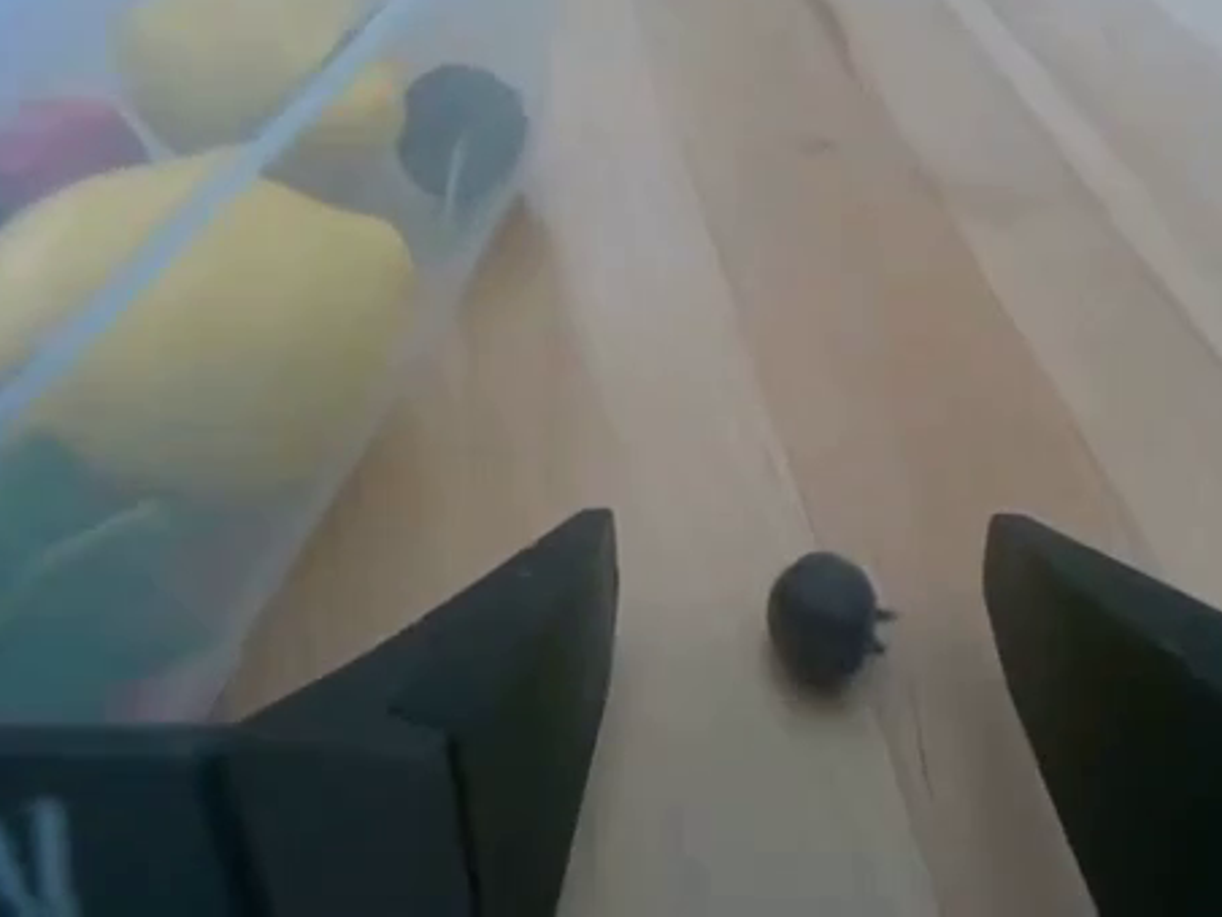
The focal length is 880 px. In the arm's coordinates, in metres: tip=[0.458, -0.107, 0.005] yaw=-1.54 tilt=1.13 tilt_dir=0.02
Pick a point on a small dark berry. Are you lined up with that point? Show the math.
Small dark berry: pixel (825, 615)
Spot straight below the gripper: (783, 624)
Gap right in the picture: about 0.006 m
Gap up in the picture: about 0.000 m
Picture right, in the arm's axes = (cos(yaw), sin(yaw)) = (cos(-1.54), sin(-1.54)) = (0.031, -1.000)
Picture up, in the arm's axes = (-sin(yaw), cos(yaw)) = (1.000, 0.031)
Move = gap right * picture right + gap up * picture up = 0.006 * (0.031, -1.000) + 0.000 * (1.000, 0.031) = (0.000, -0.006) m
Target = tip + move = (0.458, -0.107) + (0.000, -0.006) = (0.458, -0.113) m
Length of the move = sqrt(0.000^2 + (-0.006)^2) = 0.006 m
Lined up (within 0.02 m)? 0.006 < 0.02, so yes
